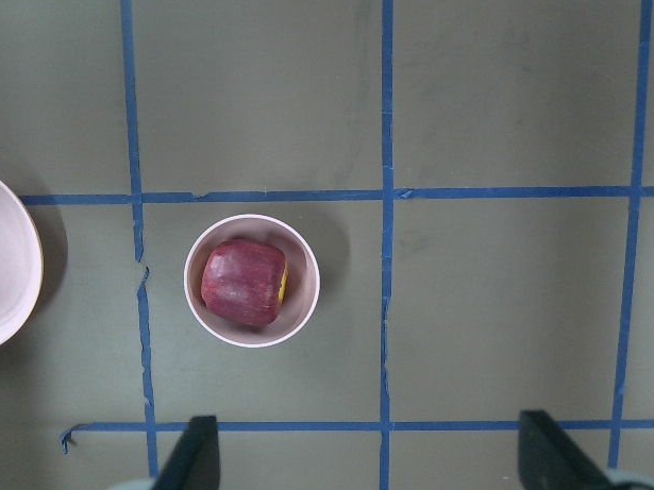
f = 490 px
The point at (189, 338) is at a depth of 19.7 inches.
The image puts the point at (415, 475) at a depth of 20.2 inches.
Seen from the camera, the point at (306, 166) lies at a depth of 18.6 inches.
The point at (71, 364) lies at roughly 19.9 inches from the camera.
